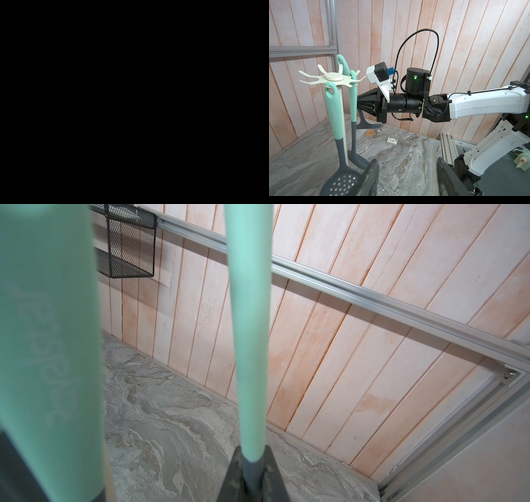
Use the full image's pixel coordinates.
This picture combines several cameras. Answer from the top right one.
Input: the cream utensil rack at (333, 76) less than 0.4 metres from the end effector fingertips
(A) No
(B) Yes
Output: B
